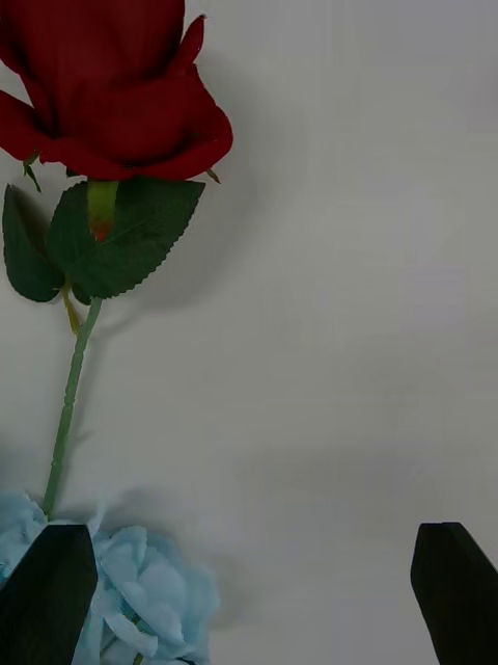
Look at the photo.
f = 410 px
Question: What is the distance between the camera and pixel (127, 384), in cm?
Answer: 21.9 cm

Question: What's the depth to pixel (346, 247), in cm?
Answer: 21.7 cm

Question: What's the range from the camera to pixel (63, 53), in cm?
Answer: 12.6 cm

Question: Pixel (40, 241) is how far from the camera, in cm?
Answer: 19.9 cm

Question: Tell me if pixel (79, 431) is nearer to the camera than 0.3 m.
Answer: yes

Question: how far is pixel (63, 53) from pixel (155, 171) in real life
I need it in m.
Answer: 0.043 m

